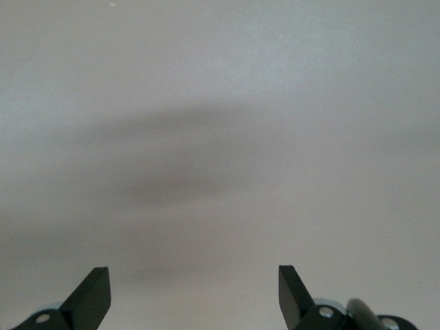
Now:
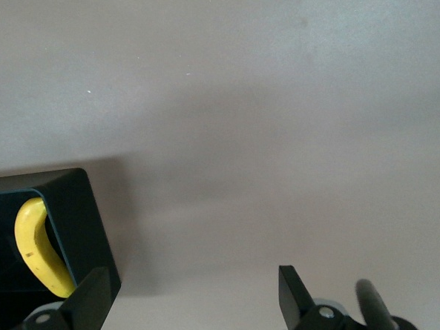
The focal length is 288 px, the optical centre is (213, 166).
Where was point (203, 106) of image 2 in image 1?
[12, 143]
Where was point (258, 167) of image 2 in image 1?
[59, 197]
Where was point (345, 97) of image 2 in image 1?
[122, 150]
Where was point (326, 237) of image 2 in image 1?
[116, 259]
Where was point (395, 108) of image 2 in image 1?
[159, 162]
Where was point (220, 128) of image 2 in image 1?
[27, 163]
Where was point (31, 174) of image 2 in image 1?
out of view
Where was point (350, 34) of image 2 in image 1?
[122, 104]
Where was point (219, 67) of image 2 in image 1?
[24, 115]
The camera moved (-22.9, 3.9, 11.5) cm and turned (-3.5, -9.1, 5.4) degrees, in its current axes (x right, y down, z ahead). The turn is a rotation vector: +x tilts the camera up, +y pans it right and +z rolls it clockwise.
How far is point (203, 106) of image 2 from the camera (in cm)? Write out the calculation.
In image 1: (12, 143)
Lens distortion: small
Corrected for the turn = (12, 143) rotated by (3.5, 9.1, -5.4) degrees = (71, 143)
Shift in x = 71 − 203 = -132 px
Pixels from centre = 71 − 213 = -142 px
Depth = (focal length × move right − pixels from centre × move ahead) / shift = (288 × (-22.9) − (-142) × 11.5) / (-132) = (-6595.2 − (-1633)) / (-132) = -4962.2 / (-132) = 37.6 cm
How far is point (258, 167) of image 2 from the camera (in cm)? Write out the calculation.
In image 1: (59, 197)
Lens distortion: small
Corrected for the turn = (59, 197) rotated by (3.5, 9.1, -5.4) degrees = (117, 189)
Shift in x = 117 − 258 = -141 px
Pixels from centre = 117 − 213 = -96 px
Depth = (focal length × move right − pixels from centre × move ahead) / shift = (288 × (-22.9) − (-96) × 11.5) / (-141) = (-6595.2 − (-1104)) / (-141) = -5491.2 / (-141) = 38.9 cm
